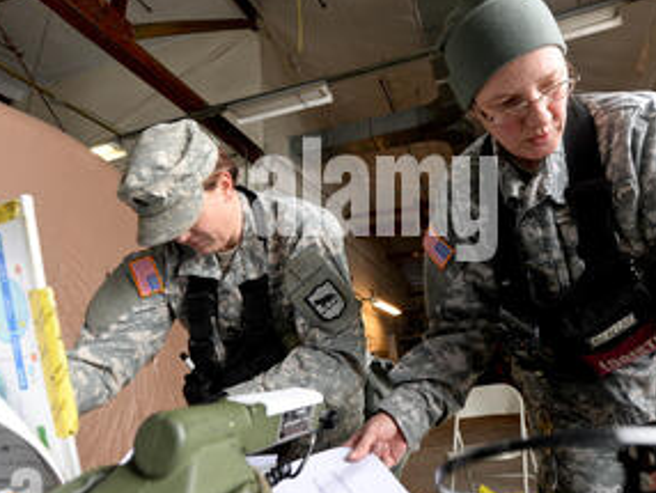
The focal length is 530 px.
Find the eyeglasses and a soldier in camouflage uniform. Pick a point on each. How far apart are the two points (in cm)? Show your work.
Eyeglasses: pixel (526, 104), depth ≈ 84.6 cm
Soldier in camouflage uniform: pixel (650, 225), depth ≈ 82.6 cm
Difference across the image ≈ 27.2 cm
Depth difference = 84.6 - 82.6 = 2.0 cm
Total distance = √(difference across the image² + depth difference²) = √(27.2² + 2.0²) = 27.3 cm
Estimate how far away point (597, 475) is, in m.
0.913
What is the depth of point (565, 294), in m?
0.884
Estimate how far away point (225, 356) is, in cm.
124.2
